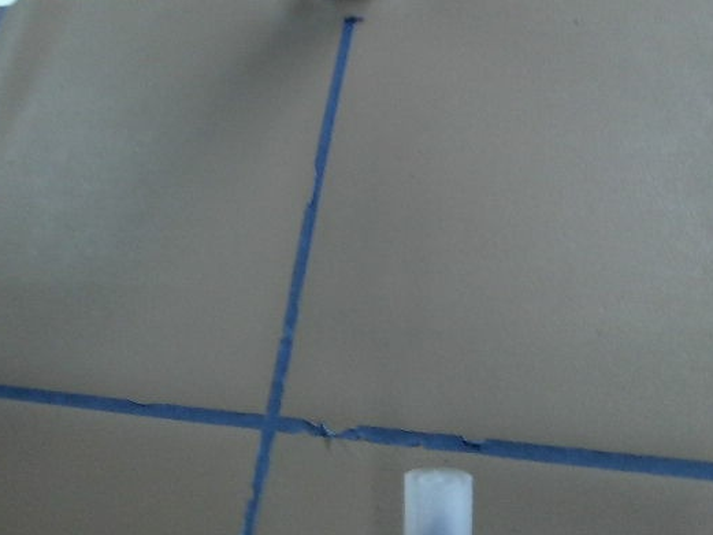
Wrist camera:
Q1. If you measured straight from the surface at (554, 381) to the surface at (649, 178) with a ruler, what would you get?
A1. ~16.0 centimeters

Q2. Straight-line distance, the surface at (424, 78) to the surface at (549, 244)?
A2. ~18.7 centimeters

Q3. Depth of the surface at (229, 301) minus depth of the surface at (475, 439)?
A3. ~9.7 centimeters

